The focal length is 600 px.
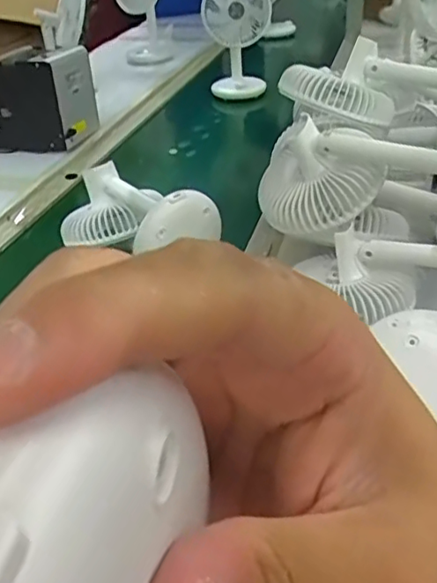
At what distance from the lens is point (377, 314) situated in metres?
0.531

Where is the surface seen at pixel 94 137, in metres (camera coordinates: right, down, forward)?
(-0.217, -0.270, 1.041)

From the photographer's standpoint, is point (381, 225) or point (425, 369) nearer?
point (425, 369)

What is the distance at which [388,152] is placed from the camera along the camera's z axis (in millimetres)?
544

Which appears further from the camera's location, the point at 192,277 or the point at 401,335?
the point at 401,335

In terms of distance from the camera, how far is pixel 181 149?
1.042m

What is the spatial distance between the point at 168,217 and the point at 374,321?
0.755ft

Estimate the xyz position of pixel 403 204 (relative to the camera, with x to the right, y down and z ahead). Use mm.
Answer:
(199, -94, 644)

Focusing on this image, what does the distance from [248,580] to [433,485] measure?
4.7 centimetres

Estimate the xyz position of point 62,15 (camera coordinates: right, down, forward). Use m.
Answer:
(-0.327, -0.577, 1.225)

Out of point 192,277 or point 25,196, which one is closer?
point 192,277

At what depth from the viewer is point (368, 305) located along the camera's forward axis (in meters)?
0.533

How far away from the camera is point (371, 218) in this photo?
604 millimetres

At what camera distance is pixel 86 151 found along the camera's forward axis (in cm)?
101.3

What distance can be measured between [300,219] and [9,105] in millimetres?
632

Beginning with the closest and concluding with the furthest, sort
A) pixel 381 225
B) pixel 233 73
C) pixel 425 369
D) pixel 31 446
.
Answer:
pixel 31 446, pixel 425 369, pixel 381 225, pixel 233 73

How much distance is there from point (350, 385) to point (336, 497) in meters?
0.022

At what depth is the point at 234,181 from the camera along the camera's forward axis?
4.501 ft

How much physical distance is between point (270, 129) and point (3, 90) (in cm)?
60.4

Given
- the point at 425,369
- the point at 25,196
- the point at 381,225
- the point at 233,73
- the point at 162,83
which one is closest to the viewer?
the point at 425,369

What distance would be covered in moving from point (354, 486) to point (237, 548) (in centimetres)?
3.3

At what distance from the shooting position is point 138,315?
0.254 feet

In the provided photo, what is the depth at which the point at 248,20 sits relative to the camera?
48.97 inches
